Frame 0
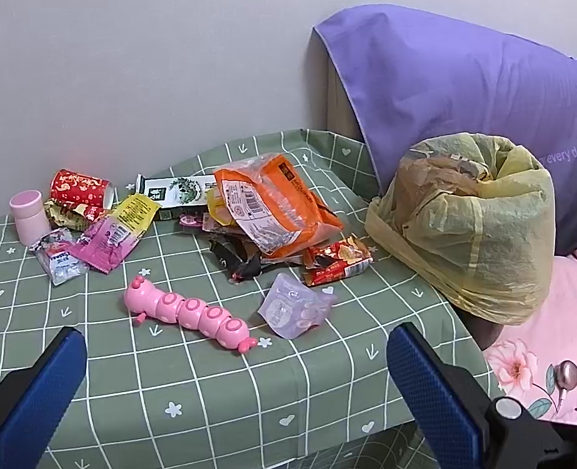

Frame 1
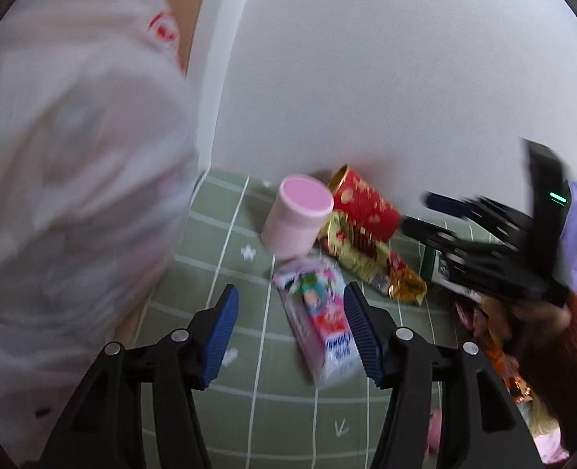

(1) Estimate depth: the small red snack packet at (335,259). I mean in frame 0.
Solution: About 43.9 centimetres.
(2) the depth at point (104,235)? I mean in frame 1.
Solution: About 7.9 centimetres.
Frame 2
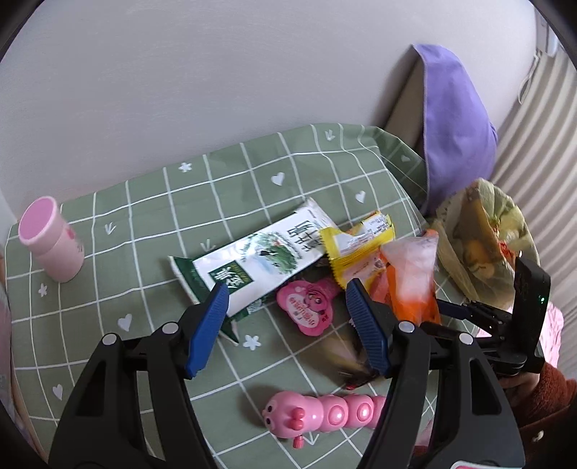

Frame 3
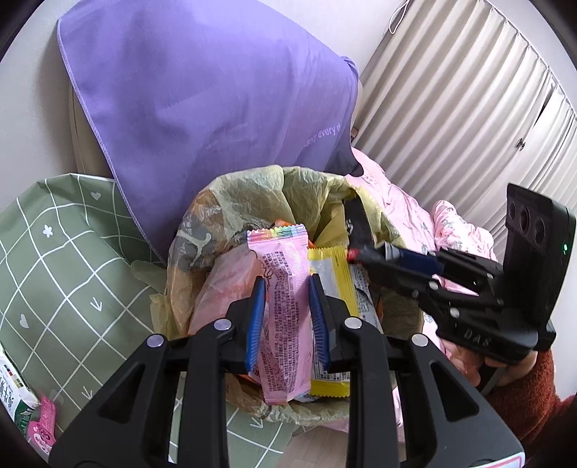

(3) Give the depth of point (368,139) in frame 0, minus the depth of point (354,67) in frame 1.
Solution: 40.9 centimetres.
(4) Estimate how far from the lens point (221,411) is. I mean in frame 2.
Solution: About 11.9 centimetres.
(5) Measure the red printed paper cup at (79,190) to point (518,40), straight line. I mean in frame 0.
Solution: About 96.4 centimetres.
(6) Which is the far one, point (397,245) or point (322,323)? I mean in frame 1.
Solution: Point (397,245).
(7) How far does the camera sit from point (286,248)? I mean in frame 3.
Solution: About 11.6 centimetres.
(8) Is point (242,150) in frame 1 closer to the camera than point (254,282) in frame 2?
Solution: No.
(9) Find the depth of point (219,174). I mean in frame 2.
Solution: About 23.9 centimetres.
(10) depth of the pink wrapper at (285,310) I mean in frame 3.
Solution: About 10.9 centimetres.
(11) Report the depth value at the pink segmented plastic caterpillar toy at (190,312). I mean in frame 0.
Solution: About 35.5 centimetres.
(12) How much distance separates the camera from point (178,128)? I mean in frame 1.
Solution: About 9.5 centimetres.
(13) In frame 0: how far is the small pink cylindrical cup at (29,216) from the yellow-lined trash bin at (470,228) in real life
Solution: About 54.3 centimetres.
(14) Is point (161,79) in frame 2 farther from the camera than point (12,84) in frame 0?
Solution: No.
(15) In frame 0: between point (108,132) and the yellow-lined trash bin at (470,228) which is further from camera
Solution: Point (108,132).
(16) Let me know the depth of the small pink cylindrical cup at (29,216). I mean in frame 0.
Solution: About 43.6 centimetres.
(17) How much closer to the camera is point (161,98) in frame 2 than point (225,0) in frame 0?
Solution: 32.9 centimetres.
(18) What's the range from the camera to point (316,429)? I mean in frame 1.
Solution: About 13.8 centimetres.
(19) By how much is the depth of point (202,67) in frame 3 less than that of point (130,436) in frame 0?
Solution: 11.7 centimetres.
